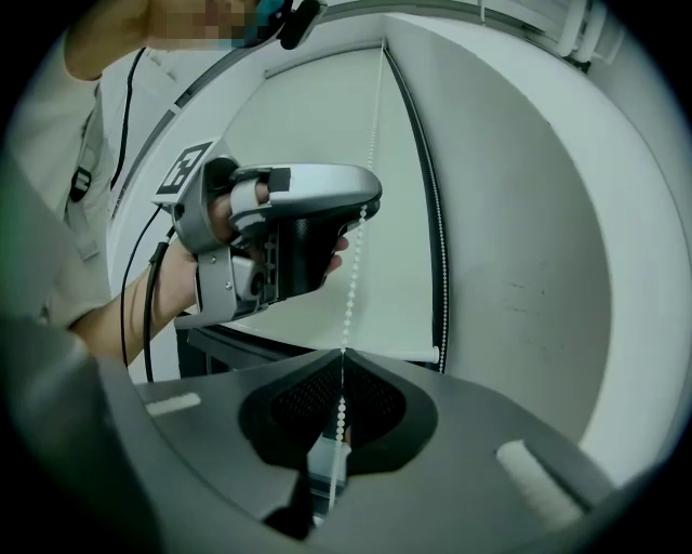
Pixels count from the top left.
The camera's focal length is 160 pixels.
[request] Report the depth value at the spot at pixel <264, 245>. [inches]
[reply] 4.7 inches.
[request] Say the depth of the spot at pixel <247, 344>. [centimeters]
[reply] 34.8 centimeters.
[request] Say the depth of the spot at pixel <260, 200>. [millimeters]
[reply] 90 millimeters.
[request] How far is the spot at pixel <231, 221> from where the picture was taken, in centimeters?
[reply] 9.0 centimeters.
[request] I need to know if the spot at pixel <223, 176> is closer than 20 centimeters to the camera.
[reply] Yes.
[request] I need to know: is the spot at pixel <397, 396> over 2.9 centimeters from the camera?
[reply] Yes.
